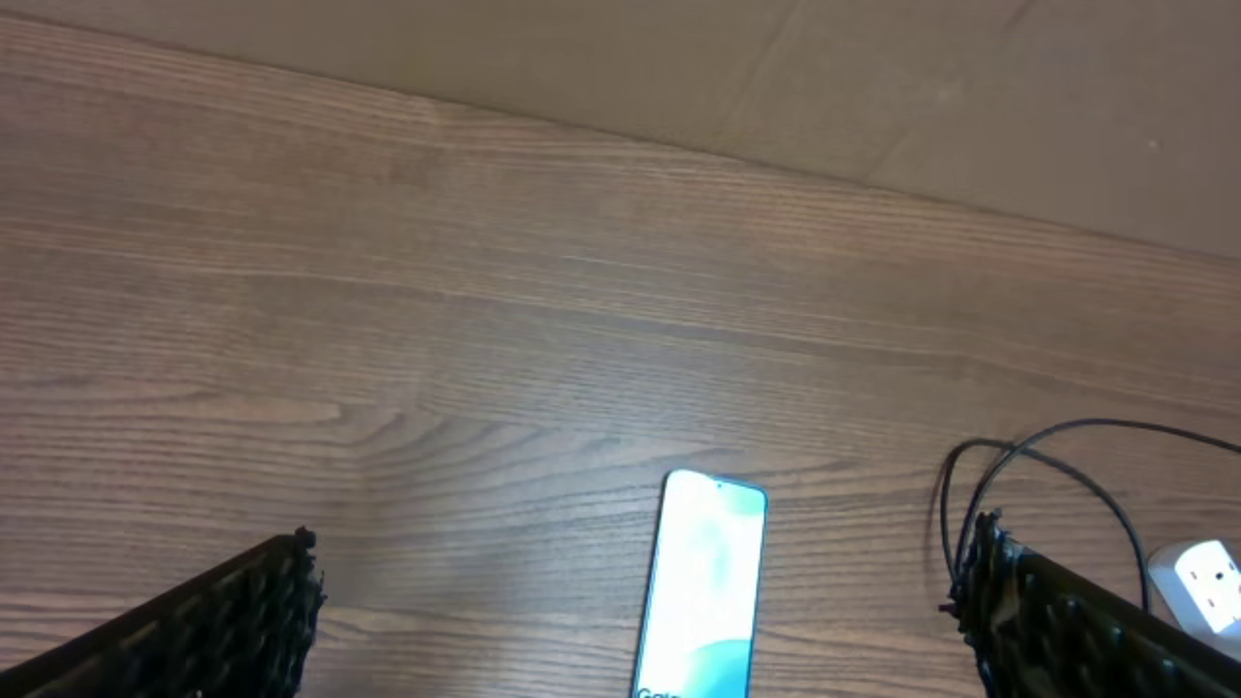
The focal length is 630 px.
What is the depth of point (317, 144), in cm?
46.7
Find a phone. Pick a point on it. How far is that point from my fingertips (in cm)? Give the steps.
Where the fingertips would meet: pixel (616, 573), depth ≈ 9.5 cm
Phone: pixel (695, 646), depth ≈ 40.8 cm
Ahead = object depth - fingertip depth = 40.8 - 9.5 = 31.3 cm
Right of the fingertips ≈ 4.8 cm
Down from the fingertips ≈ 15.9 cm
Straight-line distance = √(ahead² + right² + down²) = √(31.3² + 4.8² + 15.9²) = 35.4 cm
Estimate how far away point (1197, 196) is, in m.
0.57
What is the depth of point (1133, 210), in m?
0.59
